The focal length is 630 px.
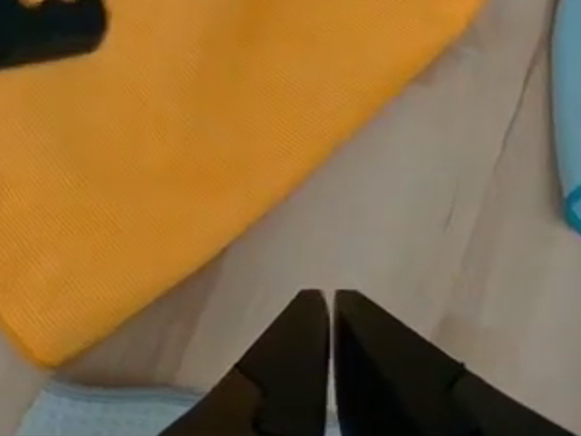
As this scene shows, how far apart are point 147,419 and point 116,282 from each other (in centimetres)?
6.2

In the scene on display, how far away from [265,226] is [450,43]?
0.452ft

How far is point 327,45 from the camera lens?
1.040 ft

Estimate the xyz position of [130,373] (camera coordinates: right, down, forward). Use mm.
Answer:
(-75, 72, 289)

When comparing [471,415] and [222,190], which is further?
[222,190]

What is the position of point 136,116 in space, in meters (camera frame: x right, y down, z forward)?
(-0.073, -0.048, 0.296)

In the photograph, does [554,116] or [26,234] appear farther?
[554,116]

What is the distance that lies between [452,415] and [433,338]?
0.845 ft

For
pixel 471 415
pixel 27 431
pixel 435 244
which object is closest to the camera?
pixel 471 415

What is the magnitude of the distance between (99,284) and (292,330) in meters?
0.21

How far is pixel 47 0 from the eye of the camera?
14.6 centimetres

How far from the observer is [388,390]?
7.2 centimetres

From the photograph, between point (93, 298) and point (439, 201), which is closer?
point (93, 298)

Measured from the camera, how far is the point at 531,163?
331 millimetres

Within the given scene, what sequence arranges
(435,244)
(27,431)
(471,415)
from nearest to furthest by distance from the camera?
(471,415), (27,431), (435,244)

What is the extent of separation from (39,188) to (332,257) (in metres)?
0.14

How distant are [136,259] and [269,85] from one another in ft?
0.35

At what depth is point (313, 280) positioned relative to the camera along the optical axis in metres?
0.31

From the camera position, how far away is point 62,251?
0.28m

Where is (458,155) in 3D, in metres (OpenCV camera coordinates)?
(0.087, -0.032, 0.325)

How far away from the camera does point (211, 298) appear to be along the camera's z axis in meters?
0.30

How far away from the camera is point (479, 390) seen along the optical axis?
0.07 metres

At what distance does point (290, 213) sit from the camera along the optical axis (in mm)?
309
